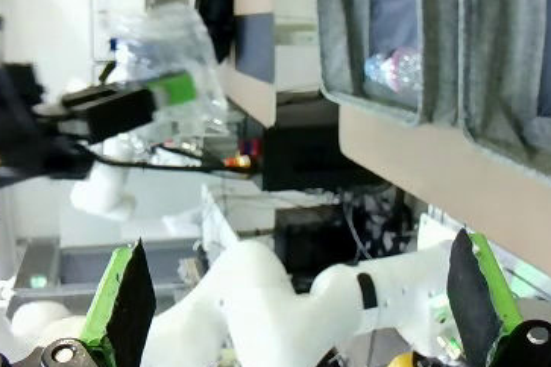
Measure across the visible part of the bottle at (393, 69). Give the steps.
Real span ≈ 5.0 cm
Edge pixels: (393, 50), (393, 90)
Span in the image = 90 - 50 = 40 px
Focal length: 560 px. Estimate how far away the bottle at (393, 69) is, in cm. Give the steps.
Depth = focal length * real span / span in the image = 560 * 5.0 / 40 = 70.0 cm
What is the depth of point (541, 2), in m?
0.478
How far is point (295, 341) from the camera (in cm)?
69.8
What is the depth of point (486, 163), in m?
0.589
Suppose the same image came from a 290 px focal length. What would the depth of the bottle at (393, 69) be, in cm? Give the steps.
Depth = focal length * real span / span in the image = 290 * 5.0 / 40 = 36.2 cm
